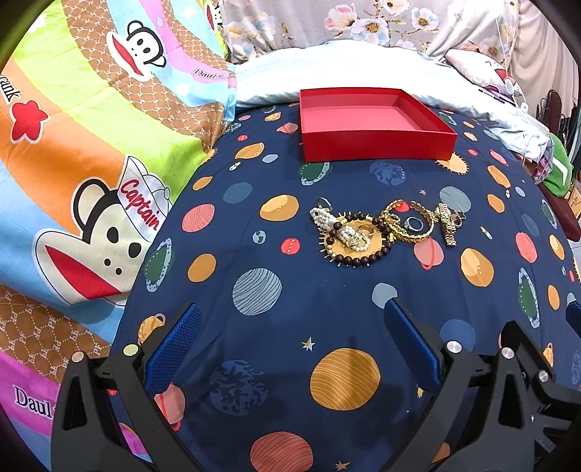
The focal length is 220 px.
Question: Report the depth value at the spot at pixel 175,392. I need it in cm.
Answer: 14.2

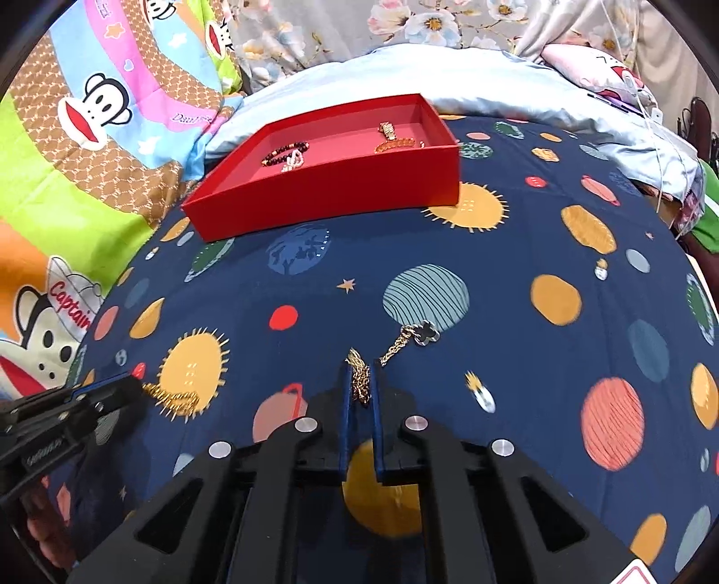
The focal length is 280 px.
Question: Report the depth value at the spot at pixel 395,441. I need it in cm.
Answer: 7.3

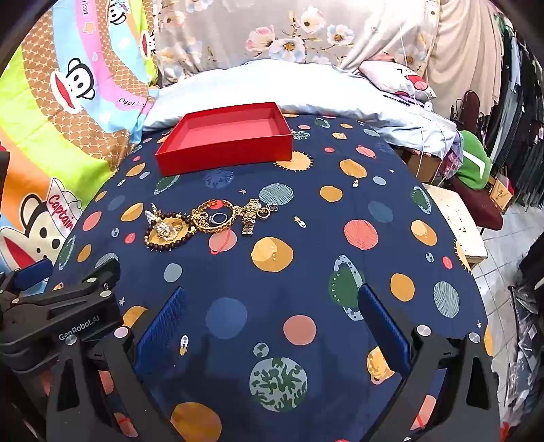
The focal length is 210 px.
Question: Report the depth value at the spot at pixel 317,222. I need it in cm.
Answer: 26.6

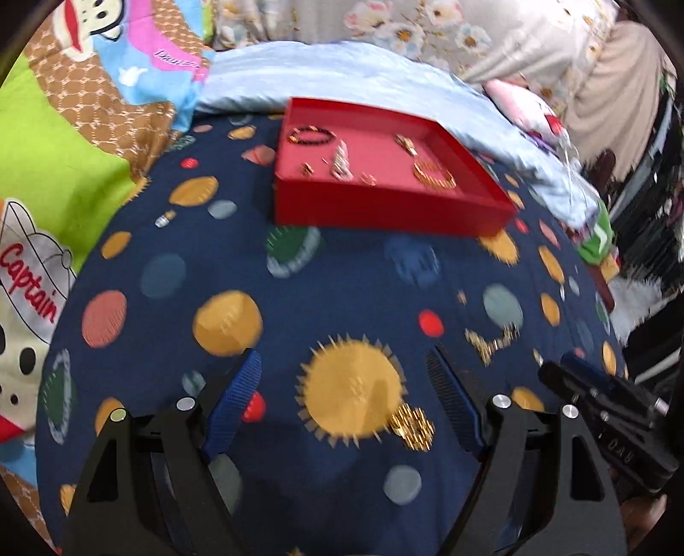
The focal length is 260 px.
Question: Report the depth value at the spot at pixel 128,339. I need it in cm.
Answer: 13.3

